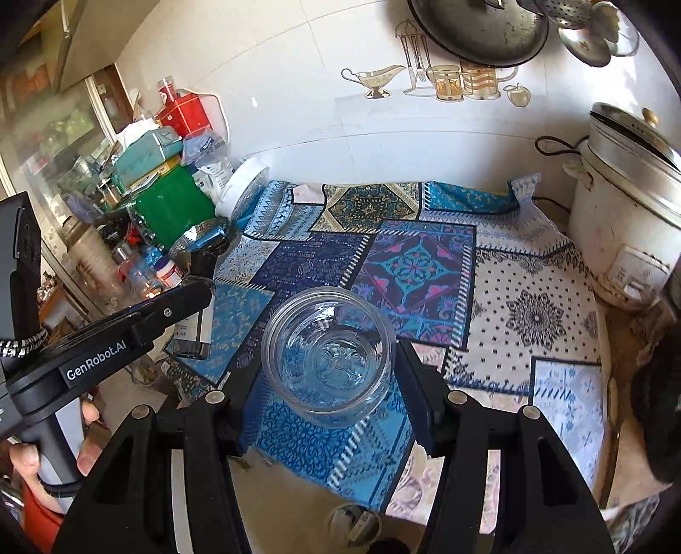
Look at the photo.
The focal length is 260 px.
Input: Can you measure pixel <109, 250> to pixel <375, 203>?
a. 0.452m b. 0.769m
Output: b
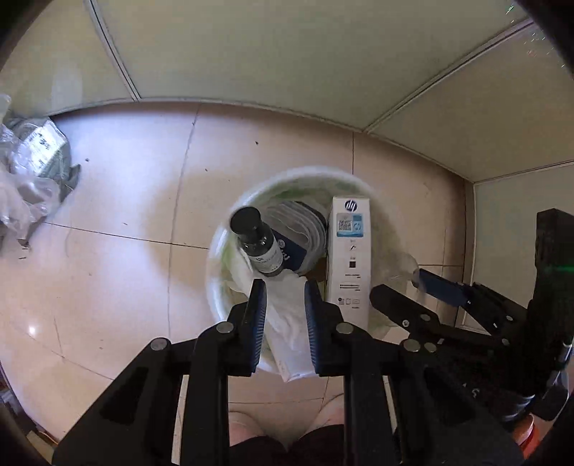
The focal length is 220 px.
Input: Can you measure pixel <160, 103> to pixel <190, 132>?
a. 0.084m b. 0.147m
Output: a
